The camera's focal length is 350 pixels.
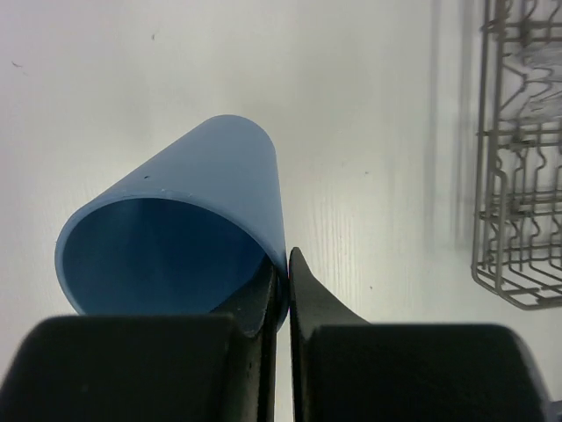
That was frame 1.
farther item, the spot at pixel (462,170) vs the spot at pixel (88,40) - The spot at pixel (462,170)
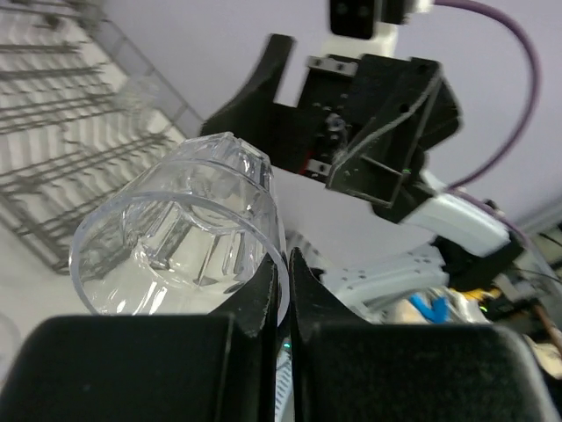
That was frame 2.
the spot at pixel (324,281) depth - 0.569 meters
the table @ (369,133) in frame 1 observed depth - 0.378 meters
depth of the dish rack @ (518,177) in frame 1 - 0.409 meters
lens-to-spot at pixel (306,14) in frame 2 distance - 0.686 meters
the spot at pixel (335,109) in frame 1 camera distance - 0.369 meters
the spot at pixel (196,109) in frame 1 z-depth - 0.350 meters
